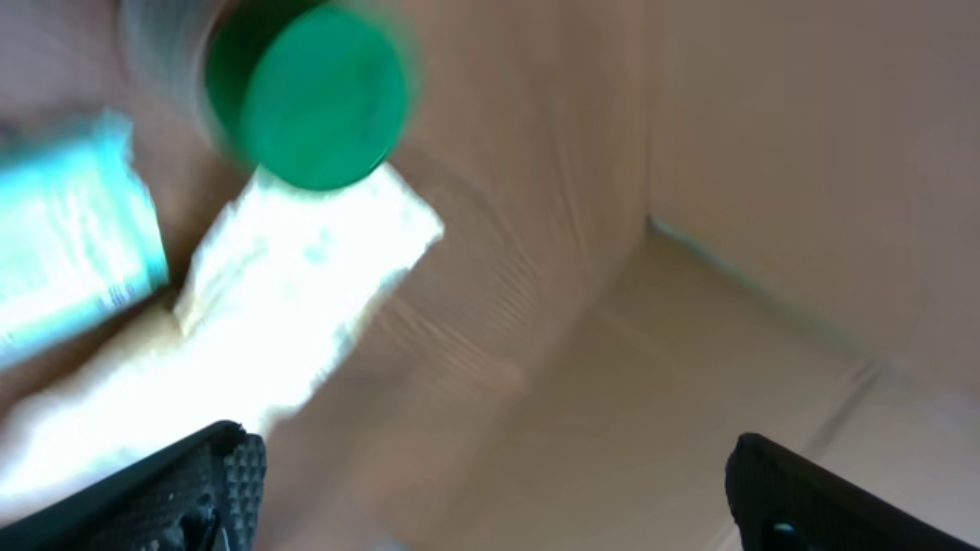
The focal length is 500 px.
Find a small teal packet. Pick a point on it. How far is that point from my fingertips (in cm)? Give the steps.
Where the fingertips would meet: at (487, 452), depth: about 9.5 cm
Small teal packet: at (83, 259), depth: about 18.7 cm
Ahead = object depth - fingertip depth = 18.7 - 9.5 = 9.2 cm
Right of the fingertips: about -15.5 cm
Down from the fingertips: about -4.0 cm
Distance = sqrt(ahead^2 + right^2 + down^2) = sqrt(9.2^2 + (-15.5)^2 + (-4.0)^2) = 18.5 cm
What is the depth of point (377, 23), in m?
0.155
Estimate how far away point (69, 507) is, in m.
0.061
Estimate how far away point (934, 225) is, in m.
0.491
